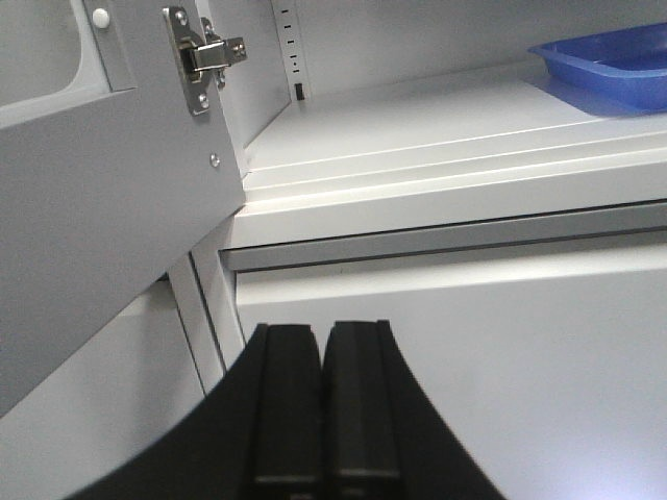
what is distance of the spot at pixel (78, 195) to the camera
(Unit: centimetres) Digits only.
21.3
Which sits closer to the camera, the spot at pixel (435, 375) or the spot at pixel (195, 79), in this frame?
spot at pixel (195, 79)
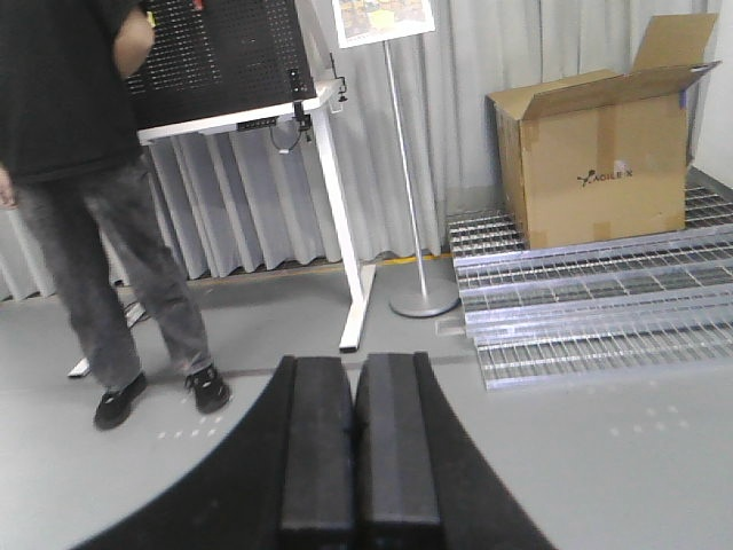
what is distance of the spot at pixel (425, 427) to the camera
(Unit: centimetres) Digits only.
9.5
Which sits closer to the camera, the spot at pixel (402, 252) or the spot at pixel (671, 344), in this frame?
spot at pixel (671, 344)
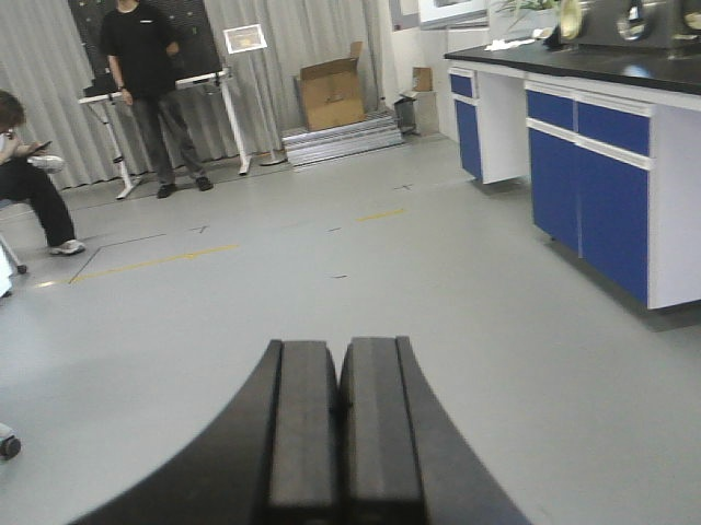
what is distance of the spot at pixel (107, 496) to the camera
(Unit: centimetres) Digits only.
141.0
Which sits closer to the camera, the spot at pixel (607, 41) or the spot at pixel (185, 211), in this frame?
spot at pixel (607, 41)
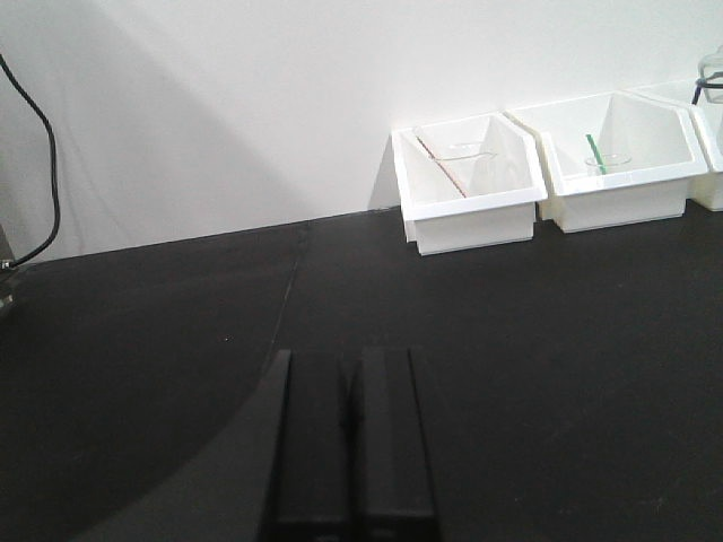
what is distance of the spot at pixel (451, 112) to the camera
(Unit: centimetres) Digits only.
78.7
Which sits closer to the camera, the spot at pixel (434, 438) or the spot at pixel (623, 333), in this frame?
spot at pixel (434, 438)
